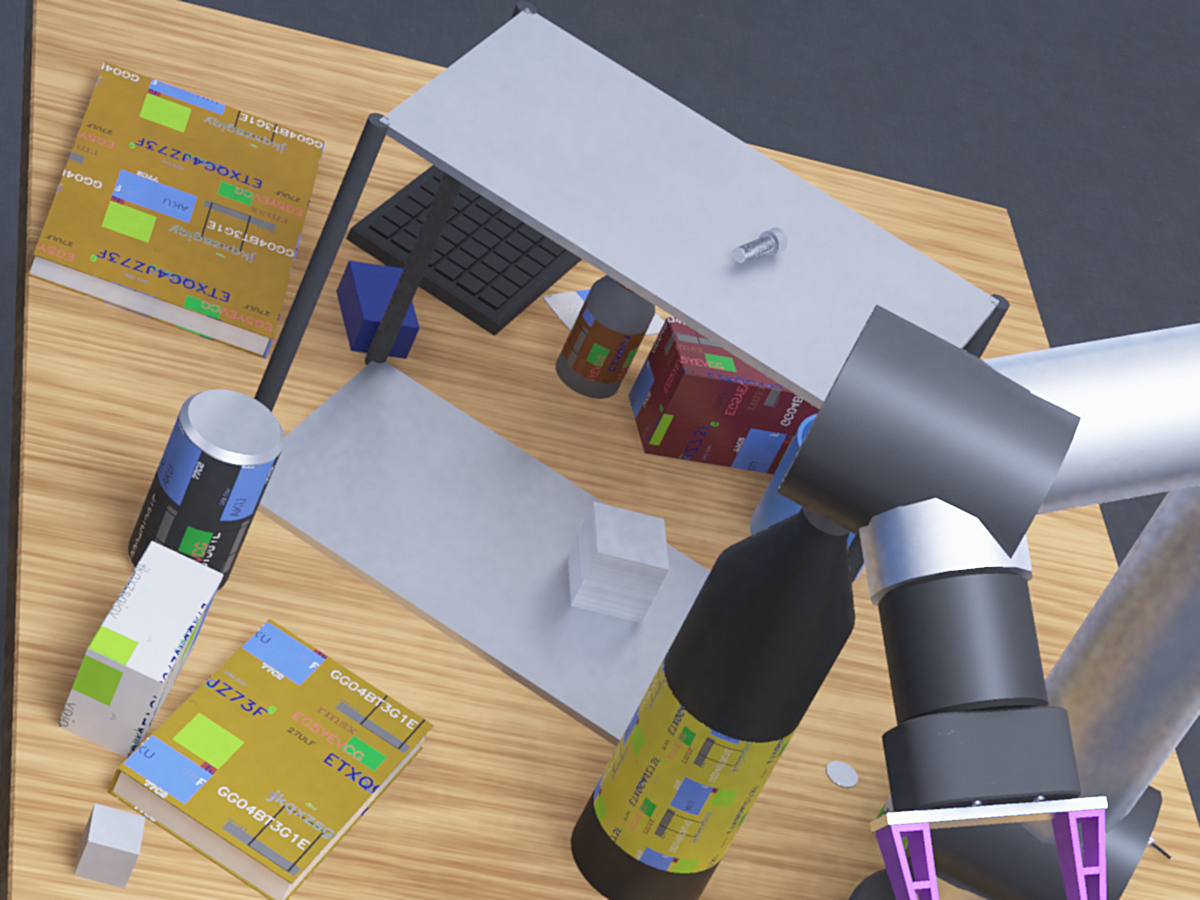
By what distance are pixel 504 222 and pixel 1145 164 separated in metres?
2.091

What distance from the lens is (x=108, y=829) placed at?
1.966 meters

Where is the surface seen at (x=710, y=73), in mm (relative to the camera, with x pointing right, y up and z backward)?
(135, 459, -4283)

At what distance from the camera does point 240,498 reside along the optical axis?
2.124 metres

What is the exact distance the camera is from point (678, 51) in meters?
4.294

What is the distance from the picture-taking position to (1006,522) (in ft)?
5.561

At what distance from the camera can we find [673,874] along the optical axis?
2.094 meters

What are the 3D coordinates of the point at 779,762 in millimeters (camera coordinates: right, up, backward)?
(116, -201, -2264)

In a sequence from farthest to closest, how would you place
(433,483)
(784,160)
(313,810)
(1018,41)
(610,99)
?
1. (1018,41)
2. (784,160)
3. (433,483)
4. (610,99)
5. (313,810)

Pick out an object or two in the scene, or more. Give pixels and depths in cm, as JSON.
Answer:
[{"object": "block", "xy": [370, 305], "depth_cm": 241.8}, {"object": "bolt", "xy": [762, 245], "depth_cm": 211.2}]

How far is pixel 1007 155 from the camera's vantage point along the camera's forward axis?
14.429 ft

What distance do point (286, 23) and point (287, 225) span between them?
1.592m

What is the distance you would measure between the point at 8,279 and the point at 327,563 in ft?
4.380

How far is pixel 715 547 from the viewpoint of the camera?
2407mm

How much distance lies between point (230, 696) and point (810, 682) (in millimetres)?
352

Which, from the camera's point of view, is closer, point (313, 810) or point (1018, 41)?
point (313, 810)

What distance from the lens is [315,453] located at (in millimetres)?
2315

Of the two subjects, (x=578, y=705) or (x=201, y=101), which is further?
(x=201, y=101)
